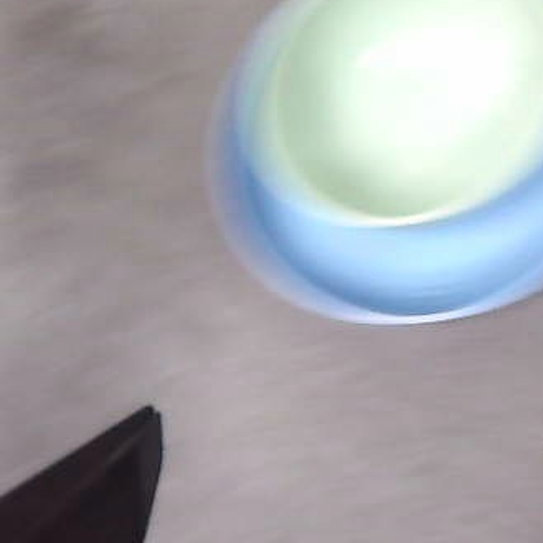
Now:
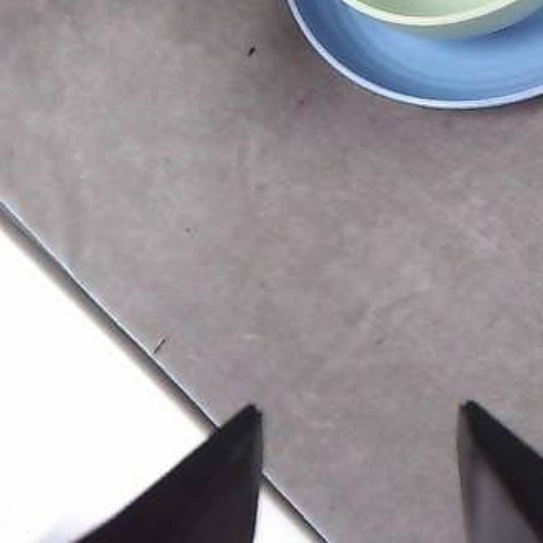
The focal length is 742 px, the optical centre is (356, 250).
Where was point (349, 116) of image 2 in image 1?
[90, 241]
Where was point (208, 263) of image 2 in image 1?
out of view
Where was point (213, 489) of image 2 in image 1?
on the gripper
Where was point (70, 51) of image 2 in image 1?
out of view
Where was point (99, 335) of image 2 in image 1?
out of view
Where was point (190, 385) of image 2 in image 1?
out of view
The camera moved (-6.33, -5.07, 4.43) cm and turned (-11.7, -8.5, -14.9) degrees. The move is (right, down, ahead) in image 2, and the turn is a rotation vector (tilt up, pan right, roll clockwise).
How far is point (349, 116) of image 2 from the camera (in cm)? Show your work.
Match in image 1: (90, 241)
Lens distortion: small
Without the rotation = (90, 241) rotated by (11.7, 8.5, 14.9) degrees = (232, 38)
Shift in x = 232 - 349 = -117 px
Pixels from centre = 232 - 356 = -124 px
Depth = (focal length * move right - pixels from centre * move ahead) / shift = (742 * (-6.33) - (-124) * 4.43) / (-117) = (-4696.86 - (-549.32)) / (-117) = -4147.54 / (-117) = 35.4 cm
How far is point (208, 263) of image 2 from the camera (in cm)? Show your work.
Match in image 1: out of view, so can't triangulate
Estimated depth: about 36.9 cm
